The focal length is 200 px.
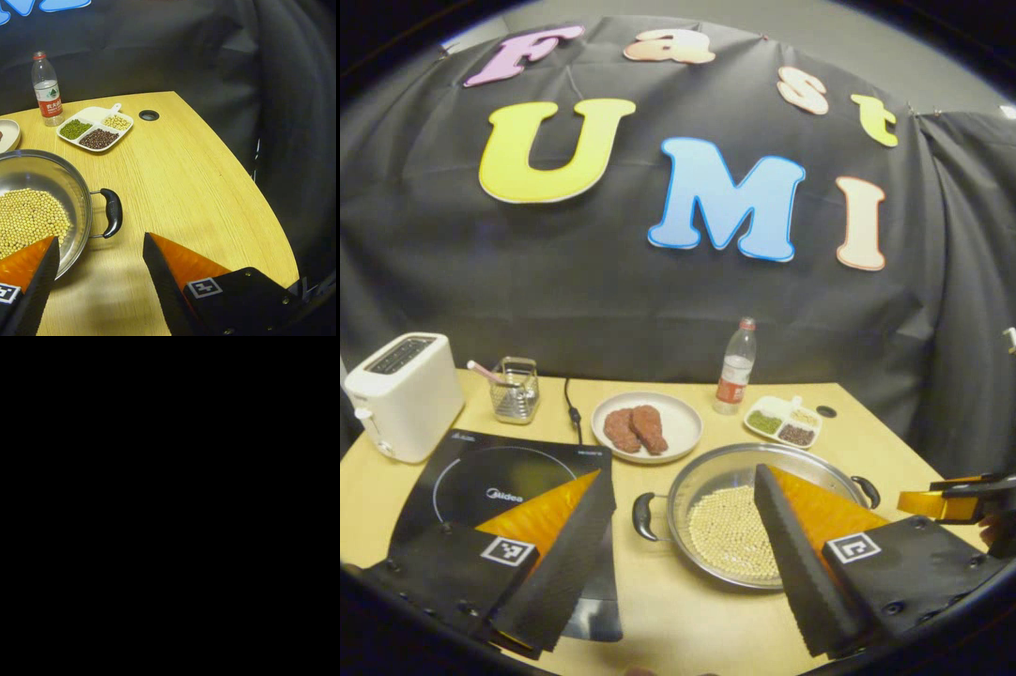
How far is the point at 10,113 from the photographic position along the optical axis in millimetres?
485

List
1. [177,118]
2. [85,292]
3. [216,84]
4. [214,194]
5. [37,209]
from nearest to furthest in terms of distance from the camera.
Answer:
[85,292], [37,209], [214,194], [177,118], [216,84]

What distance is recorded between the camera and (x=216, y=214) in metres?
0.33

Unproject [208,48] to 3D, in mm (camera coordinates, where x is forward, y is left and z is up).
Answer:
(563, -184, 447)

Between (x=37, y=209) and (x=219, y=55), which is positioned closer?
(x=37, y=209)

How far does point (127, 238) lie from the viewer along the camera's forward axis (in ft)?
0.91

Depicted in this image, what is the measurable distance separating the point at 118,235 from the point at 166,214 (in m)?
0.09

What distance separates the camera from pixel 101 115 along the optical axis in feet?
1.58

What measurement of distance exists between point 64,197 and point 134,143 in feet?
0.71

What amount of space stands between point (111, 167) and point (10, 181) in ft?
0.66

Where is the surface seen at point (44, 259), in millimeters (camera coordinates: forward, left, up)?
(91, 69, -66)

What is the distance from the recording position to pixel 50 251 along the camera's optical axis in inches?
4.07

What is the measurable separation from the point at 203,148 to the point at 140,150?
147mm

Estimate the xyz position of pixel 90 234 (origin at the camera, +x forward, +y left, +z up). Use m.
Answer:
(0.274, 0.111, -0.119)

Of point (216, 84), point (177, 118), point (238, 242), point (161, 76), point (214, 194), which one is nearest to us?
point (238, 242)

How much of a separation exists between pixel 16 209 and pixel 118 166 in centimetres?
21.7

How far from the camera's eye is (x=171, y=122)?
0.52 meters

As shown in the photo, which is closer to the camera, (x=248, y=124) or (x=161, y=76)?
(x=161, y=76)

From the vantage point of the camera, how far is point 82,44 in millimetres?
426

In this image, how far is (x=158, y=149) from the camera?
43.3 cm

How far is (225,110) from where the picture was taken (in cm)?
76.9

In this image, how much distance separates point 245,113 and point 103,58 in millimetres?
615
